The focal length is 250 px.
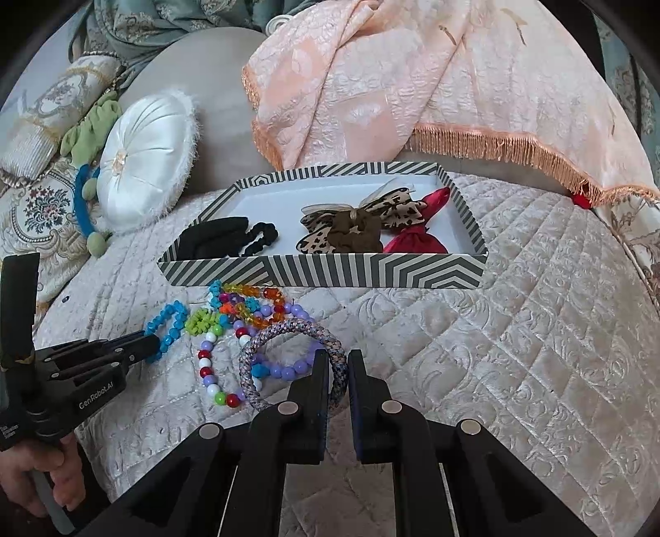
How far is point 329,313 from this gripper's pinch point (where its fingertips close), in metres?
0.073

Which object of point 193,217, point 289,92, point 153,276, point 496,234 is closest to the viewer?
point 496,234

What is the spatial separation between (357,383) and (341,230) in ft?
0.565

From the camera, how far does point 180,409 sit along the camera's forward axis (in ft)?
0.483

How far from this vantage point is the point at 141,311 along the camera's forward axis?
0.794 feet

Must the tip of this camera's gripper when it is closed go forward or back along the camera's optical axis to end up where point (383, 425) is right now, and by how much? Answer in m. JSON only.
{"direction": "back", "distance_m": 0.056}

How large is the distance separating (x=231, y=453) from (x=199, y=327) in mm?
162

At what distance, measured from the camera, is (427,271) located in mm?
186

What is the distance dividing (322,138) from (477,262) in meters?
0.384

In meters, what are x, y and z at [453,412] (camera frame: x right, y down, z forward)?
(0.070, 0.069, 0.125)

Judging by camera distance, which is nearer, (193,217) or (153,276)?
(153,276)

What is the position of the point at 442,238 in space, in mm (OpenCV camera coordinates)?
(116, -58, 244)

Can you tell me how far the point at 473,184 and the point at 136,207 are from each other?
671mm

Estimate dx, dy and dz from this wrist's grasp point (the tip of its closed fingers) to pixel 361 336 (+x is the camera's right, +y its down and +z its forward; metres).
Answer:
(0.020, -0.006, 0.050)

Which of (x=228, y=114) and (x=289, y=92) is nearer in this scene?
(x=289, y=92)

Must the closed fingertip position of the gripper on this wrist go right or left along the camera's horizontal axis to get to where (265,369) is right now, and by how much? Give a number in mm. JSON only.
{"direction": "left", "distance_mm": 44}

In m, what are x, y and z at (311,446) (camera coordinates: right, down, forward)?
(-0.006, 0.045, 0.066)

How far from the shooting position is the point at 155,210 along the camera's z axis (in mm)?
439

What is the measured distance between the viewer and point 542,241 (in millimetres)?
220

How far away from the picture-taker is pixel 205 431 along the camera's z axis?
0.210 feet

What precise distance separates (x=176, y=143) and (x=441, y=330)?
1.909ft

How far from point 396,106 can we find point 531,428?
1.452 feet

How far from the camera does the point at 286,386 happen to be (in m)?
0.156

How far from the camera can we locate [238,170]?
0.533 metres

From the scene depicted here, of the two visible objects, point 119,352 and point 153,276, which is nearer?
point 119,352

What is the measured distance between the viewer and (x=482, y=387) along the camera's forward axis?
131 millimetres

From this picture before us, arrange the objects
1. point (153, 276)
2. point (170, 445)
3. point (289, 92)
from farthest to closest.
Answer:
point (289, 92) > point (153, 276) > point (170, 445)
